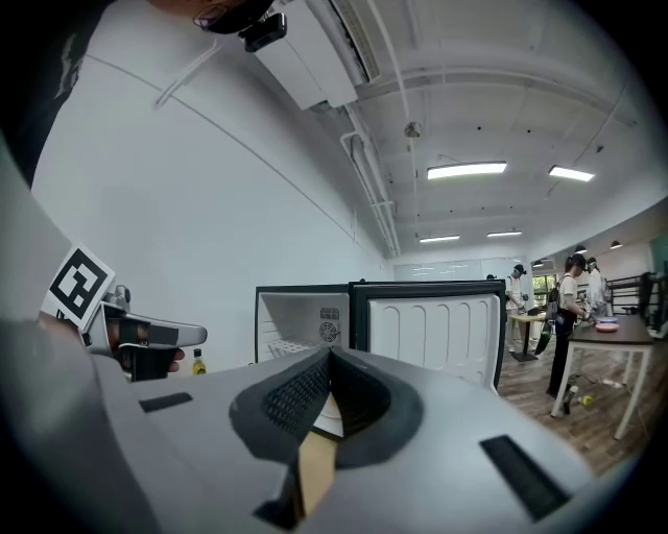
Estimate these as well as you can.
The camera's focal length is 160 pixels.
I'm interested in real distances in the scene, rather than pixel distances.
> How far is it from point <408, 313> over to point <253, 242>? Reply in plain English.
Looks like 0.855 m.
> Locate a door with one point.
<432, 324>
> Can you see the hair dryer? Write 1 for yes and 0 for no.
0
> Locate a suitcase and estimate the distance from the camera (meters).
I don't see a suitcase.
